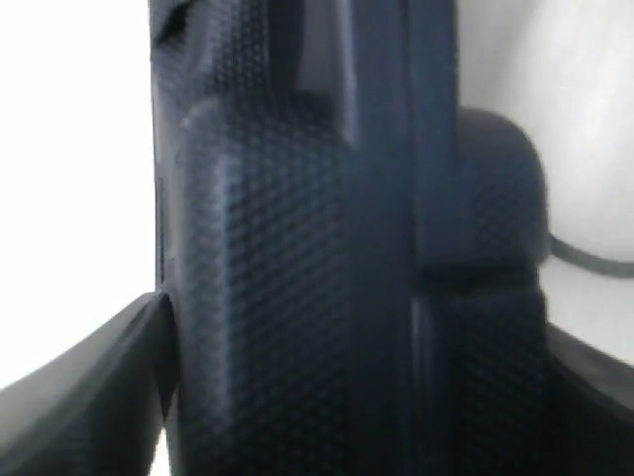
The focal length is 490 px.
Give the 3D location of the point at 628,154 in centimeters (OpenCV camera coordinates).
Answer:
(12.5, -2.5, 19.7)

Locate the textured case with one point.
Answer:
(276, 297)

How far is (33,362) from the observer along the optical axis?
1.242 feet

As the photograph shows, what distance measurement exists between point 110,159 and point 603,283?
298mm

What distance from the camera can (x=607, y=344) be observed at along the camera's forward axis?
0.663ft

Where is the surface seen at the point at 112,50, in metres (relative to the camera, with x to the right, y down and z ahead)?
(-0.137, -0.112, 0.332)

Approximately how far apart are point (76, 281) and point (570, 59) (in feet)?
1.097

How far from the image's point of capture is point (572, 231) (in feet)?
0.681

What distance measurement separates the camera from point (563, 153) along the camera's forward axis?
208mm

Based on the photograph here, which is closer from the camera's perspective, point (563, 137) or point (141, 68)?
point (563, 137)

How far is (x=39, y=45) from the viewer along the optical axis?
367 mm

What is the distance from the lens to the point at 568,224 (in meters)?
0.208

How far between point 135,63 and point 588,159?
0.271 m

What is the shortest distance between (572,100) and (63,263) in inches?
13.38

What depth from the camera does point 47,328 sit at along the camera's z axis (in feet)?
1.214

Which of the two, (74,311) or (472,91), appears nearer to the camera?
(472,91)

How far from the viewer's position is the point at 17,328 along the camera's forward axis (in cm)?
38.7
